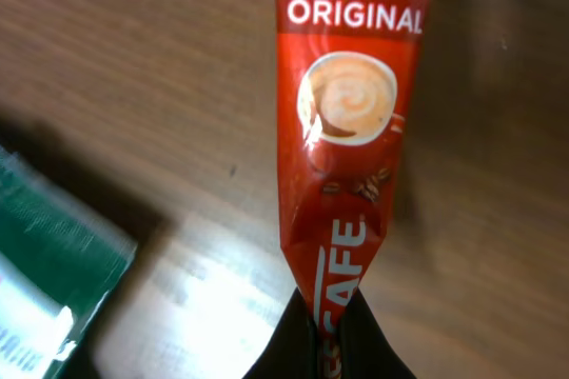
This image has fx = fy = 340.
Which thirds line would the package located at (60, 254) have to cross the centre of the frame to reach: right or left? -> right
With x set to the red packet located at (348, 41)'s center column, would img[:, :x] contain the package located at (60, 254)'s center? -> yes
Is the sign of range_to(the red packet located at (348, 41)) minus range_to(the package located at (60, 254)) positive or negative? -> negative
